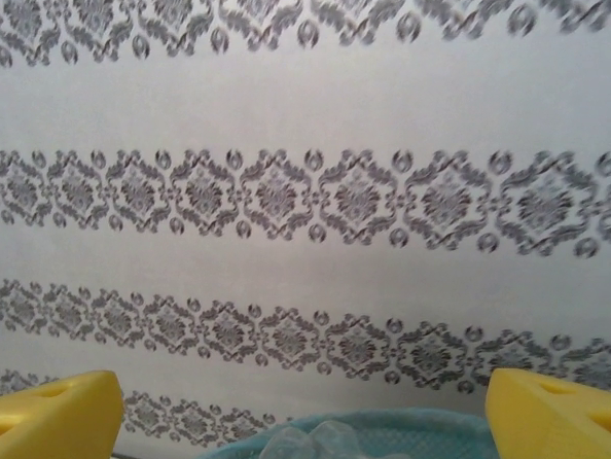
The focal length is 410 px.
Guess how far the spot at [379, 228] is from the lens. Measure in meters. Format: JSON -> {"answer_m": 0.291}
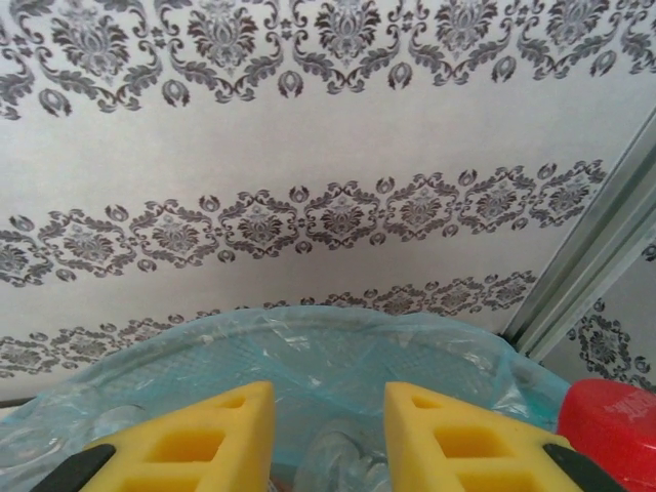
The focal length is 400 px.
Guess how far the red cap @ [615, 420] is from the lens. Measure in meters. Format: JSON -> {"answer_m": 0.102}
